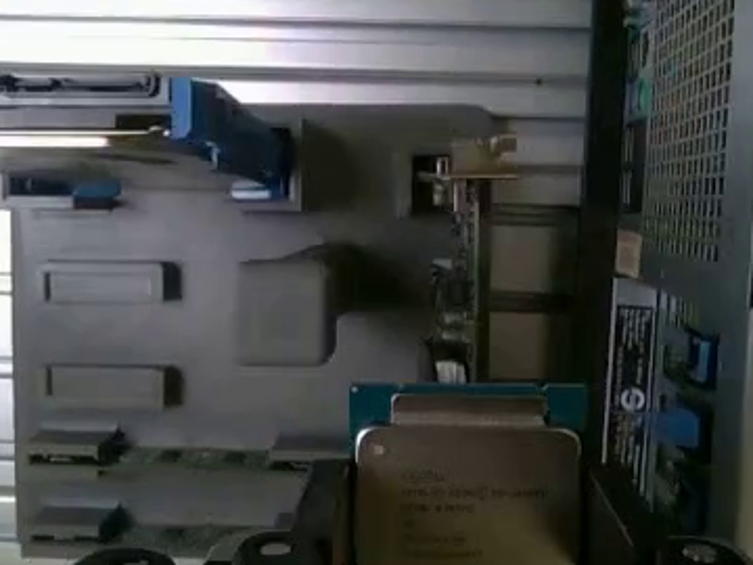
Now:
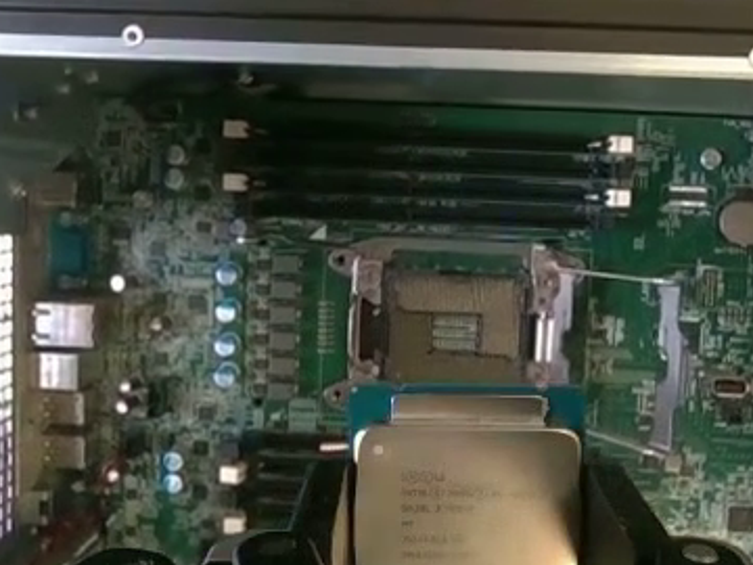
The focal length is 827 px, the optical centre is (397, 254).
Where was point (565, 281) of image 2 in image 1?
out of view
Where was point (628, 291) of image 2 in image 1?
out of view
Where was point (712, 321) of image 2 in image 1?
out of view
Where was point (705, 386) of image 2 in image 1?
out of view
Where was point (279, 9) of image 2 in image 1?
out of view
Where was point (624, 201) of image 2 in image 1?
out of view
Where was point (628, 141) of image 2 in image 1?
out of view
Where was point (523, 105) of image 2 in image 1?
out of view
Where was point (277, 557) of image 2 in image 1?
on the gripper
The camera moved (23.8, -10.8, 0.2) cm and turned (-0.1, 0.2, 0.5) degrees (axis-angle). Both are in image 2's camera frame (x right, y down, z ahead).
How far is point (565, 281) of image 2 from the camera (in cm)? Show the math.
In image 1: out of view, so can't triangulate
Depth by eye ≈ 32.3 cm
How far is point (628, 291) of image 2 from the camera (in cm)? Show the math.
In image 1: out of view, so can't triangulate
Depth by eye ≈ 33.6 cm
